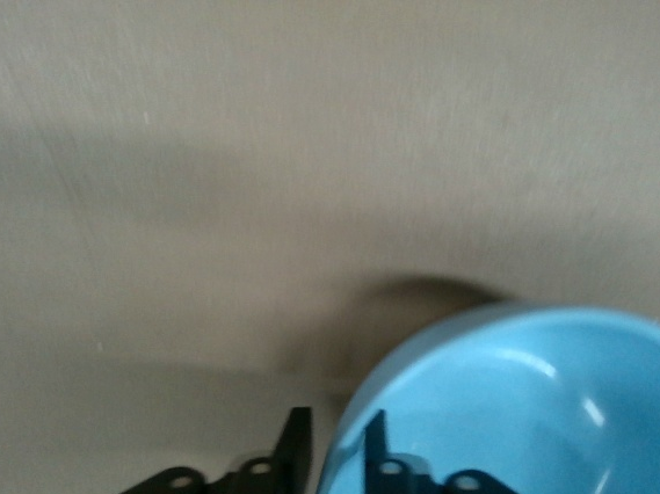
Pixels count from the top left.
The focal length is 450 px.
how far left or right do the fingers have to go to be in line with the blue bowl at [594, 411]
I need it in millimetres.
Right: 104 millimetres.
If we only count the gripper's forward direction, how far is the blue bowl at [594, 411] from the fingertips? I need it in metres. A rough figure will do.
0.02 metres.
